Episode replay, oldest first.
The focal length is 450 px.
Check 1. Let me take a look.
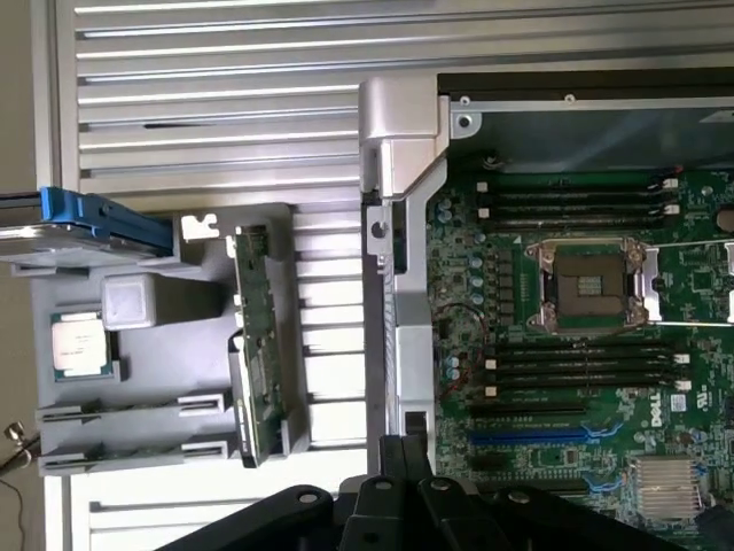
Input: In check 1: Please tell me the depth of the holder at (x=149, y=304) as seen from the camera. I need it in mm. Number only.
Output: 234
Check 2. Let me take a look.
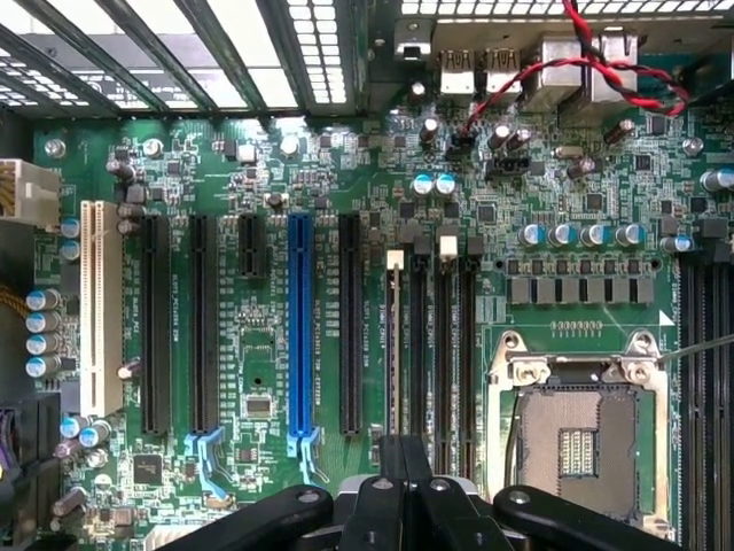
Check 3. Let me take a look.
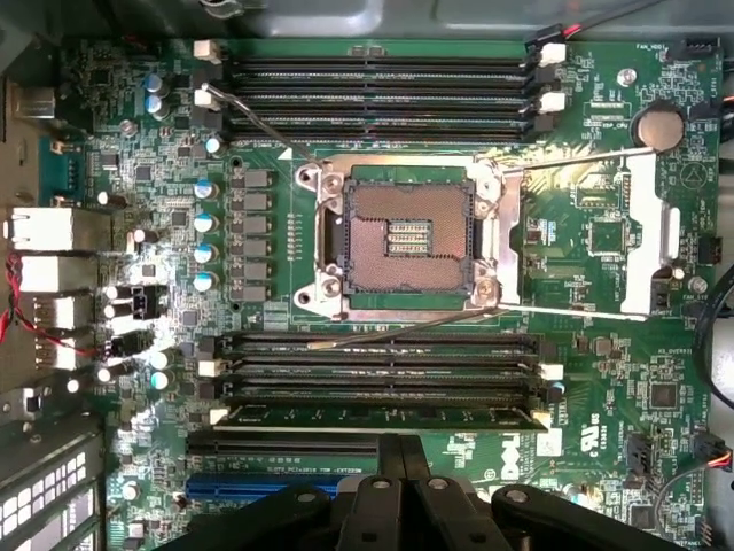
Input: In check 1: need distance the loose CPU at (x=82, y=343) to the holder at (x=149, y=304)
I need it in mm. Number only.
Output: 170
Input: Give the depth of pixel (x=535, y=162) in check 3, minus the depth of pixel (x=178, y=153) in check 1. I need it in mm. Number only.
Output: -180
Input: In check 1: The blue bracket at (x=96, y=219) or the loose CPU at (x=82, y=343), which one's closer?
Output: blue bracket
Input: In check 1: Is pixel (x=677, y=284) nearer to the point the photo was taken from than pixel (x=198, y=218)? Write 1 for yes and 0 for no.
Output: 0
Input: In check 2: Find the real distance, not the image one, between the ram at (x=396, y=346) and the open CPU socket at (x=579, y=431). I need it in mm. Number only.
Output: 87
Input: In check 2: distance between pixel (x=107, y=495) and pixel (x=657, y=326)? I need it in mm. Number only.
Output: 246
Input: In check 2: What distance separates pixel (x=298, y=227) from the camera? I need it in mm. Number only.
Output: 183
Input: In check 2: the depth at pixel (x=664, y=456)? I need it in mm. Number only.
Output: 190
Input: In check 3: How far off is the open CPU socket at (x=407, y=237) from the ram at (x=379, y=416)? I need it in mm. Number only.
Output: 81
